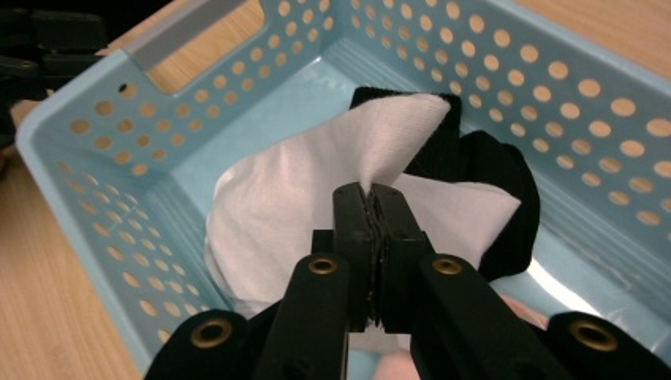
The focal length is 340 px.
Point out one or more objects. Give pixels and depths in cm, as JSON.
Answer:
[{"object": "blue basket", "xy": [78, 149], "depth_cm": 18.0}, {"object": "black fabric", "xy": [496, 170], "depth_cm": 18.3}]

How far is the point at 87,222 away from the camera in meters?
0.146

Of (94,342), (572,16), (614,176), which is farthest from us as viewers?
(572,16)

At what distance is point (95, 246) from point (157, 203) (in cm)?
9.6

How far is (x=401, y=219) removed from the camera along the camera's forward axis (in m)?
0.087

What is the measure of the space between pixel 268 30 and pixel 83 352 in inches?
8.82

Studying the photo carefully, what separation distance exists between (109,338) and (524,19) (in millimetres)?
276

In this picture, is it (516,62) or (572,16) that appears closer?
(516,62)

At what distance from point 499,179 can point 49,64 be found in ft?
0.838

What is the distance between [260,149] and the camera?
237 mm

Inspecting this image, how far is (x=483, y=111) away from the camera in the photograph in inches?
8.13

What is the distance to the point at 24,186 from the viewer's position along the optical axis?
253mm

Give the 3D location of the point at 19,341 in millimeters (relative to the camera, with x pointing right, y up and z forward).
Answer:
(-191, -91, 208)

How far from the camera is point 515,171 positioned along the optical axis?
0.180m

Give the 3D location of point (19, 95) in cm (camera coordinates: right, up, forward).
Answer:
(-17.2, 5.2, 18.7)

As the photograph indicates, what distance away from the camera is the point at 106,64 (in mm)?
173

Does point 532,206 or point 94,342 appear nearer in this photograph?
point 532,206

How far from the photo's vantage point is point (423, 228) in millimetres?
163
